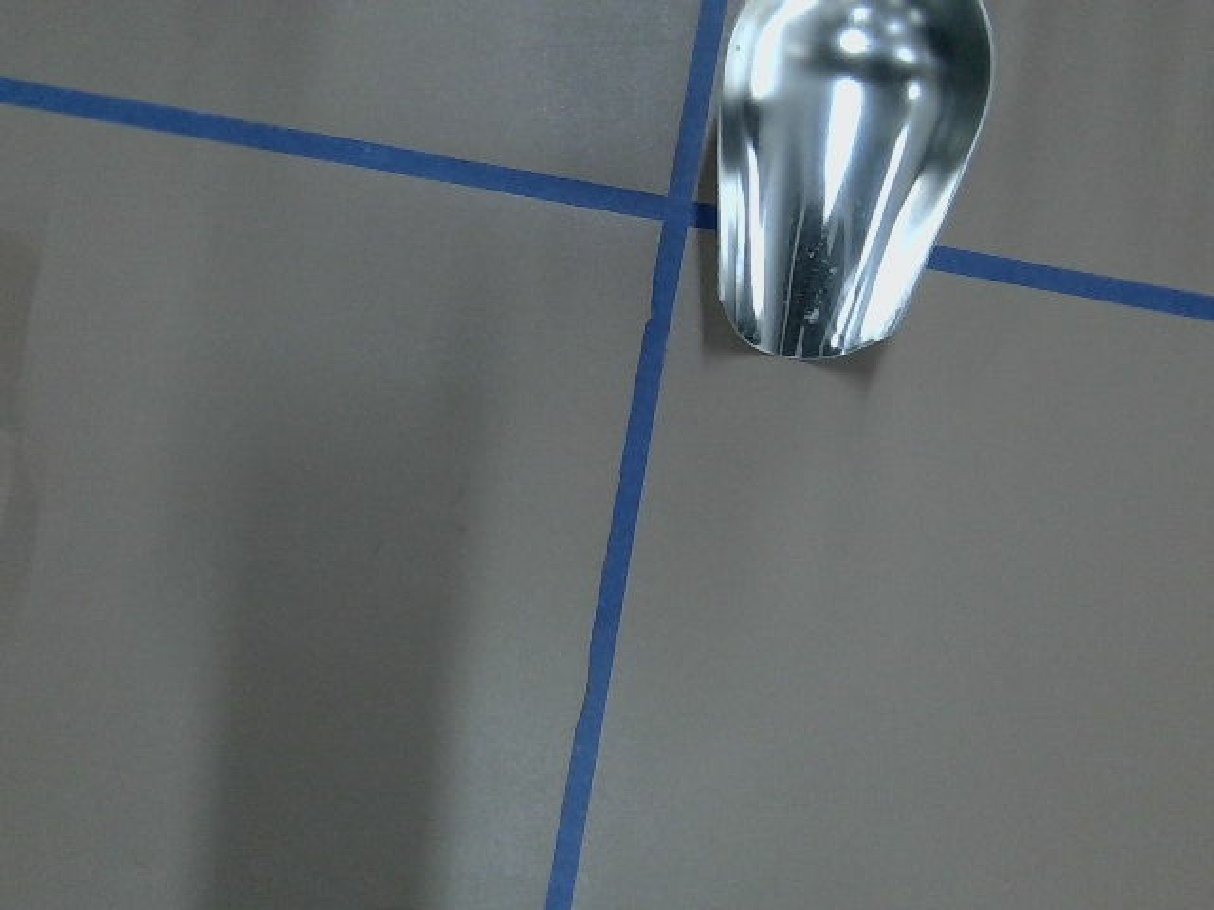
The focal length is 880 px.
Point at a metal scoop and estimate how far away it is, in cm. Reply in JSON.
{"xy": [846, 171], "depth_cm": 31.5}
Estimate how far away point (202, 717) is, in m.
0.337
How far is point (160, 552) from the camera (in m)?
0.336
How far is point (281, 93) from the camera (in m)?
0.339
